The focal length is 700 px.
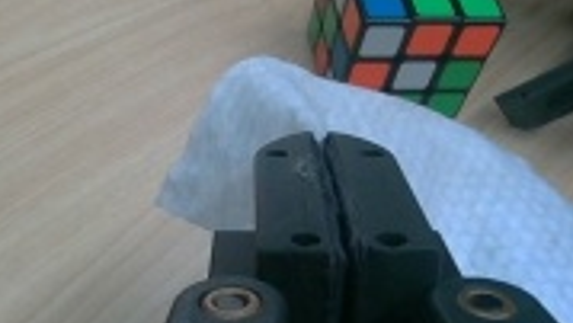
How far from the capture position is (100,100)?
27.6 cm

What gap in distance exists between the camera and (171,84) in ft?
0.942

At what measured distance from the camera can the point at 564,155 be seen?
29.8 cm

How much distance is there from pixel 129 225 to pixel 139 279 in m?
0.022

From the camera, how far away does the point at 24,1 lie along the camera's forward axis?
0.990 feet

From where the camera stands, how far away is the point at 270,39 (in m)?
0.311

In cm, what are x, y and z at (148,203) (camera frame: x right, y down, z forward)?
(-5.1, 1.5, 25.1)

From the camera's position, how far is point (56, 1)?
0.305 m

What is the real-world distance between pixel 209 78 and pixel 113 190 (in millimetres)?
68

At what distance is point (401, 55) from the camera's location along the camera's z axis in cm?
26.1

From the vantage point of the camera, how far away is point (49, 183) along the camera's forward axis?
0.817ft

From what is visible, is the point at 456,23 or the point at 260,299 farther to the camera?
the point at 456,23

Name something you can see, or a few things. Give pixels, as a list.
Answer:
- white wipe [539, 251]

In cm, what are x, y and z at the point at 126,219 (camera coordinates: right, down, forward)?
(-5.8, 2.1, 24.6)

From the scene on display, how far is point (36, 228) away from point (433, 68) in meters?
0.159

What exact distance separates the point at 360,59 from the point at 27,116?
0.130 metres
